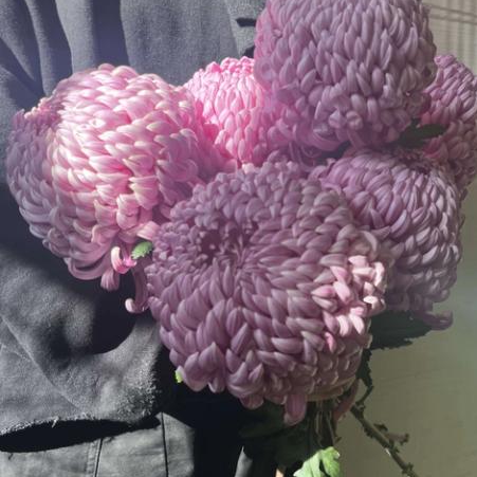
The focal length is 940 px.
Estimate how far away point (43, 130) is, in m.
0.609
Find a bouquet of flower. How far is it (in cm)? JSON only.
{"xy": [277, 204], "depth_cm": 57.6}
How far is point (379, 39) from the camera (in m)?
0.612
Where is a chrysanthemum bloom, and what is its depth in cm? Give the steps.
Position in the image: (264, 287)
Opposite edges: (224, 175), (305, 409)
Size in the image = √((305 - 224)² + (409 - 175)²) = 248 px
True size ≈ 15.1 cm
Distance from the camera = focal length · true size / size in the image = 940 · 15.1 / 248 = 57.2 cm
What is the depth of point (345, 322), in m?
0.571
